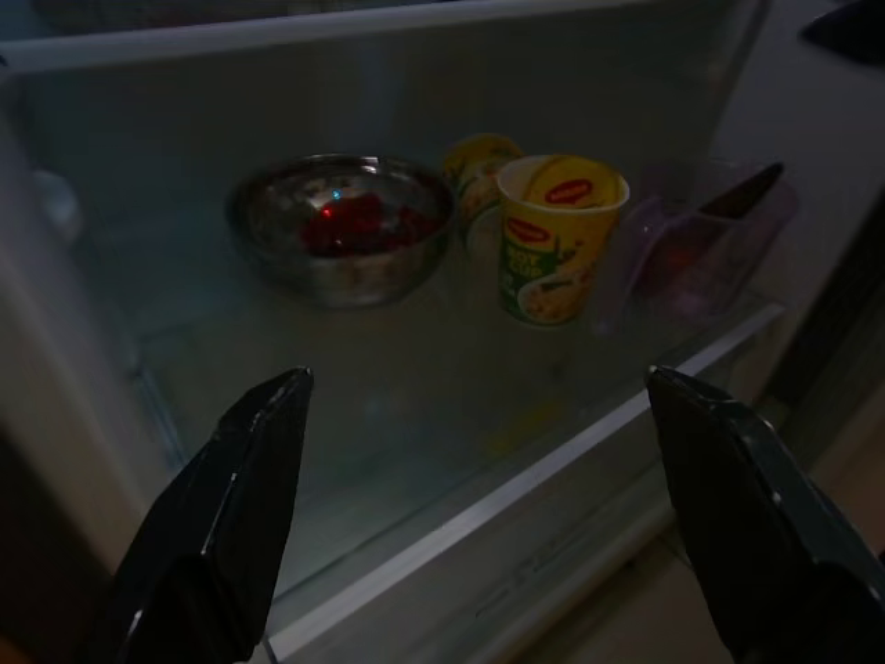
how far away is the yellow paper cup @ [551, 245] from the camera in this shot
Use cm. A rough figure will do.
About 39 cm from the camera.
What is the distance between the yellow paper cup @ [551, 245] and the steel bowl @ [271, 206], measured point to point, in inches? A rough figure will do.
Around 9 in.
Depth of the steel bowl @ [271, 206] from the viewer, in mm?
Around 445 mm.
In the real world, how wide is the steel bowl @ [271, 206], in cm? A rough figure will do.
16 cm, roughly.
